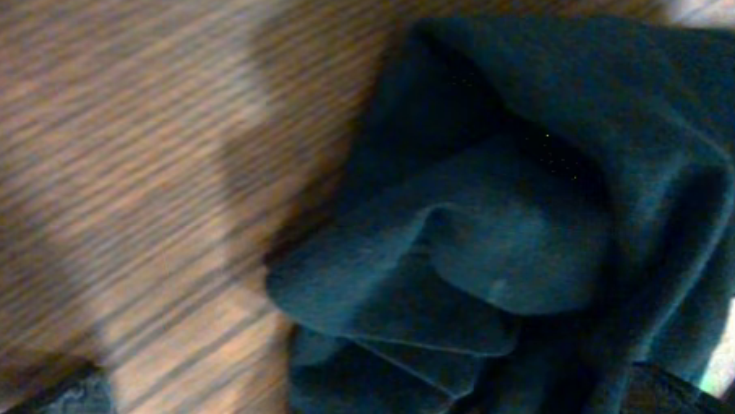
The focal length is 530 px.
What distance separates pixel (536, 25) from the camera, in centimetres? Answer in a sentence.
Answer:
Pixel (536, 25) lies at roughly 11.5 cm from the camera.
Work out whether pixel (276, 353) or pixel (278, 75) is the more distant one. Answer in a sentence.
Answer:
Given pixel (276, 353) and pixel (278, 75), the farther one from the lens is pixel (276, 353).
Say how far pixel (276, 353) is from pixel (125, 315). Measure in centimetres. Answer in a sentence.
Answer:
Going straight from pixel (276, 353) to pixel (125, 315) covers 3.6 cm.
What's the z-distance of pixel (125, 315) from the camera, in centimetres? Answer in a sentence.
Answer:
In camera coordinates, pixel (125, 315) has a depth of 9.5 cm.
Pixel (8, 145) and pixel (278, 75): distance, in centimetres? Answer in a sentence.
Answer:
The distance of pixel (8, 145) from pixel (278, 75) is about 4.4 cm.
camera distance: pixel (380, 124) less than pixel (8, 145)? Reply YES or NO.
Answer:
NO
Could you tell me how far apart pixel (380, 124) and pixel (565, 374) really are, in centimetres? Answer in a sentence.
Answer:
The real-world distance between pixel (380, 124) and pixel (565, 374) is approximately 7.5 cm.
